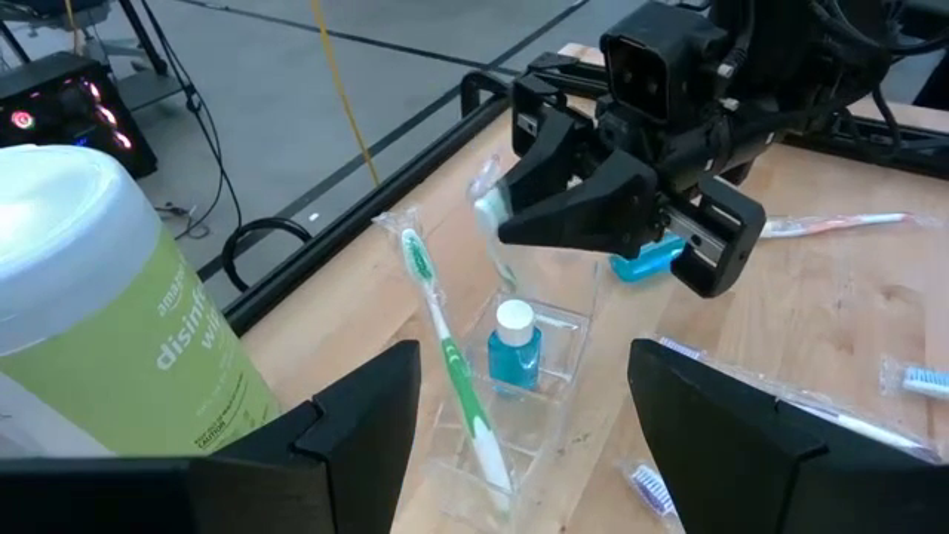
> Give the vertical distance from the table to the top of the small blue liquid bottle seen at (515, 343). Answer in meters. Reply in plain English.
Its top is 0.08 m up.
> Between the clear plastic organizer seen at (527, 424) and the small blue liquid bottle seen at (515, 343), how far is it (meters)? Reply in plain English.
Looks like 0.07 m.
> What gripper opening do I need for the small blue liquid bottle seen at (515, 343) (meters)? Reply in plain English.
Maybe 0.04 m.
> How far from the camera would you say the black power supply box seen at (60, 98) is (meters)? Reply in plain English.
Roughly 1.84 m.
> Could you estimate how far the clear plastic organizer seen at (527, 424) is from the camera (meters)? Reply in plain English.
I'd estimate 0.34 m.
